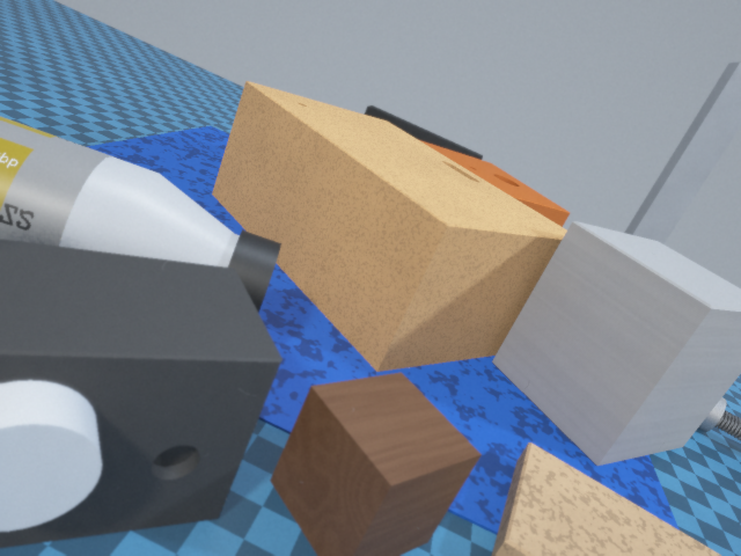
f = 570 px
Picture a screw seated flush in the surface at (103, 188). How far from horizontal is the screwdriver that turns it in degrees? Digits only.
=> 58
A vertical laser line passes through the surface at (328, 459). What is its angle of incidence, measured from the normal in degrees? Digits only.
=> 90
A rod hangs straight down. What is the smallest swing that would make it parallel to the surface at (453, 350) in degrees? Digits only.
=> 0
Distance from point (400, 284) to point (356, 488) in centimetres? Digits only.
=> 9.3
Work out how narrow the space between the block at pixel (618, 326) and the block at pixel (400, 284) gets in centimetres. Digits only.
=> 0.4
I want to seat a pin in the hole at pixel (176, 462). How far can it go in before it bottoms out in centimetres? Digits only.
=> 0.3
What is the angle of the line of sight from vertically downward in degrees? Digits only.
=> 68
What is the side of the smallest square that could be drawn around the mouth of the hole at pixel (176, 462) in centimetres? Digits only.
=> 1.0
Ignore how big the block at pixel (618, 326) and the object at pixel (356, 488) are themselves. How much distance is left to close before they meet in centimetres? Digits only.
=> 9.5
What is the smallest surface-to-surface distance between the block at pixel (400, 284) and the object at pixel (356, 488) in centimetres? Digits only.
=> 4.8
